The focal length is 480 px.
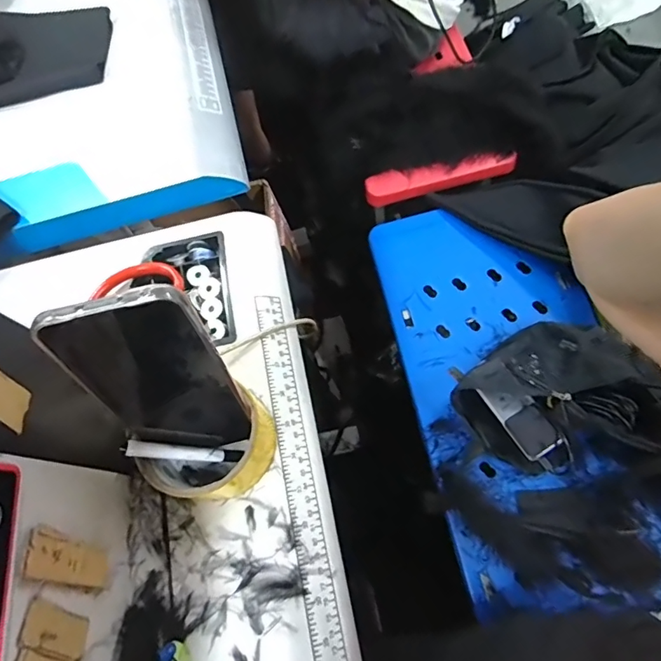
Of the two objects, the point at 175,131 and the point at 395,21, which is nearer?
the point at 175,131

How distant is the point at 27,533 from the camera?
0.25 m

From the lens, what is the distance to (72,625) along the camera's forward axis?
0.28 meters

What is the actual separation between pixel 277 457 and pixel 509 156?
652 mm

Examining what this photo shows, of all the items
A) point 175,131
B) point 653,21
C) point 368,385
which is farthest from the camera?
point 653,21

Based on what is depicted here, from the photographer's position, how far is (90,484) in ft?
1.07

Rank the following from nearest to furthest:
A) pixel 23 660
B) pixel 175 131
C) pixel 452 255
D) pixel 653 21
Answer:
pixel 23 660 → pixel 175 131 → pixel 452 255 → pixel 653 21

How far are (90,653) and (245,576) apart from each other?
10.0 centimetres

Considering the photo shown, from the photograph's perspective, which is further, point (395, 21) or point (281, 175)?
point (281, 175)

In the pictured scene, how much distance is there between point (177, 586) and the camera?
1.135 ft

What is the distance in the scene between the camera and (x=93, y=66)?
1.745 feet

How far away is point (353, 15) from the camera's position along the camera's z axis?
0.73 meters

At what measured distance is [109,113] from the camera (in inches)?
20.36

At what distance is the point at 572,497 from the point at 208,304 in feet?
1.61

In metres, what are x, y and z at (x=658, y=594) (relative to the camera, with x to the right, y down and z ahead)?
(0.366, 0.295, 0.537)

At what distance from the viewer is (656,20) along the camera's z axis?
4.670 ft

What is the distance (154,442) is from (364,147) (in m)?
0.63

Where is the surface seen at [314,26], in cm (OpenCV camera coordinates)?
(-2.5, -46.2, 73.2)

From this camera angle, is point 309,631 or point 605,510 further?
point 605,510

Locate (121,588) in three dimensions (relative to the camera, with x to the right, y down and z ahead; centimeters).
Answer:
(-14.7, 18.2, 33.9)

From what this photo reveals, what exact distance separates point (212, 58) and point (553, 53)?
3.317ft

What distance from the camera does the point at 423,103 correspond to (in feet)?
2.54

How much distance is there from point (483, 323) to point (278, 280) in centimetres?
37.1
